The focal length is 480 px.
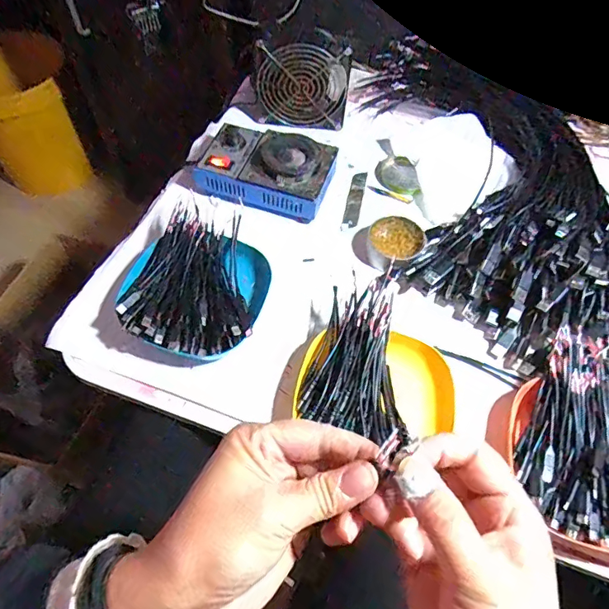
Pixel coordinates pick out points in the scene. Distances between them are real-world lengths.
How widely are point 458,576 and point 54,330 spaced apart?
1.398ft

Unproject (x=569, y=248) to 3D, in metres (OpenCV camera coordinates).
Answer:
(0.258, -0.054, 0.462)

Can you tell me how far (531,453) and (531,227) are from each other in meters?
0.232

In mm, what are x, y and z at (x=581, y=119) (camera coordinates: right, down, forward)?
(384, -257, 660)

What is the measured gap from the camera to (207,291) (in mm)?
480

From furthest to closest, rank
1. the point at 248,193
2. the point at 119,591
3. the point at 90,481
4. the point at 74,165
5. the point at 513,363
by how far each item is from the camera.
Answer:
the point at 74,165
the point at 90,481
the point at 248,193
the point at 513,363
the point at 119,591

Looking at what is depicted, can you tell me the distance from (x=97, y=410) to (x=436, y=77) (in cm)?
69.0

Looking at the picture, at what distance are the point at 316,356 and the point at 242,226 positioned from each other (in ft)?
0.578

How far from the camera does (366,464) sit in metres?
0.234

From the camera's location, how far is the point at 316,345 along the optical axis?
17.66 inches

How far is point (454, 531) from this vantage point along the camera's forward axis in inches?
8.17

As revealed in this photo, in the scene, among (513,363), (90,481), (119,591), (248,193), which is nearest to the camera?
(119,591)

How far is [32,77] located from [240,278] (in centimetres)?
94.1

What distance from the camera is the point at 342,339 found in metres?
0.433

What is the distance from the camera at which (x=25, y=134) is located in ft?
3.881

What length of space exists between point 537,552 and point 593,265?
327 millimetres

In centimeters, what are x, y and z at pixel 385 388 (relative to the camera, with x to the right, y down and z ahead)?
(7.5, 7.7, 43.8)

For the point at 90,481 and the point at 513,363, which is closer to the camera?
the point at 513,363

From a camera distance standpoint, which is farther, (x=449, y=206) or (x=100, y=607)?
(x=449, y=206)

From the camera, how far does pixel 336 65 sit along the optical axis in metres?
0.595

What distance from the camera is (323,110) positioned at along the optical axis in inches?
24.84

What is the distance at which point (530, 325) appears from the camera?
469 mm

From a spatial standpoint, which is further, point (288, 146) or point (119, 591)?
point (288, 146)
